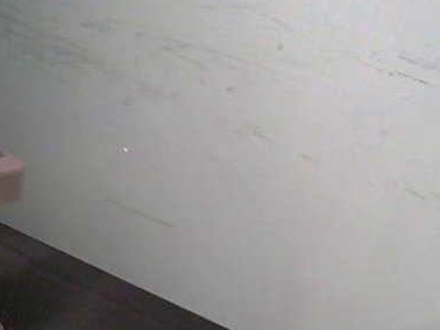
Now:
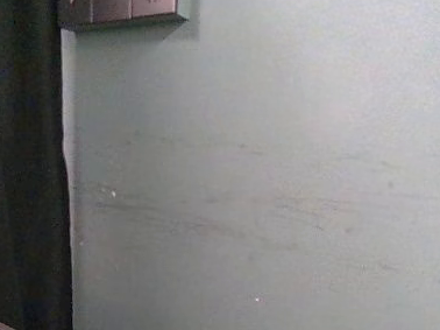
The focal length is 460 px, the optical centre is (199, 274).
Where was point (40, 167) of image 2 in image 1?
out of view
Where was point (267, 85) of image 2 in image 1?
out of view
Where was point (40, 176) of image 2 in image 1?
out of view
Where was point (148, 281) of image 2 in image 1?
[3, 111]
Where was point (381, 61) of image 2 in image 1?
out of view
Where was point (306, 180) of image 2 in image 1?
[197, 23]
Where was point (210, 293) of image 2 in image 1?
[74, 135]
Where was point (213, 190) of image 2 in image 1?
[92, 13]
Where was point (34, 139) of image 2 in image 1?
out of view
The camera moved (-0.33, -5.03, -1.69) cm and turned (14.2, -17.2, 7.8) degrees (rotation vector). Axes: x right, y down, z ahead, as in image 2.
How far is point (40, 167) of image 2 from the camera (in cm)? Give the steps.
Same point in image 1: out of view, so can't triangulate
Depth by eye ≈ 87.7 cm
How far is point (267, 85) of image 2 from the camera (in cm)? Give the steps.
Same point in image 1: out of view, so can't triangulate
Depth by eye ≈ 67.9 cm
